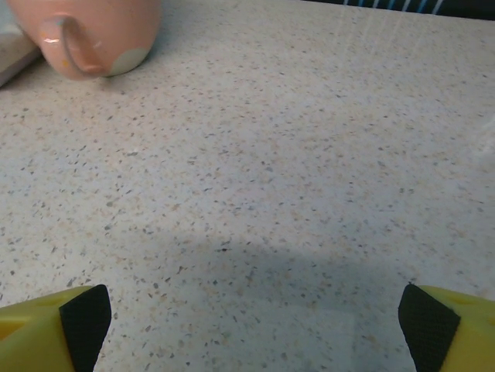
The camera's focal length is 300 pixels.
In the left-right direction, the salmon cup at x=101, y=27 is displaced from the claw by 4.3 inches left.
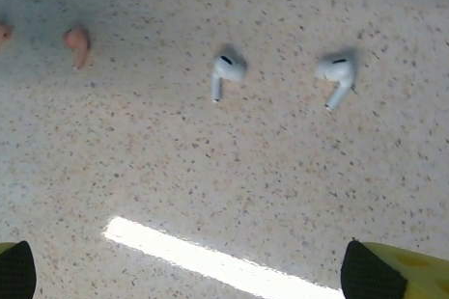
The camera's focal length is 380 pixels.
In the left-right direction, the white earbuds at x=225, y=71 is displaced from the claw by 1.1 inches right.
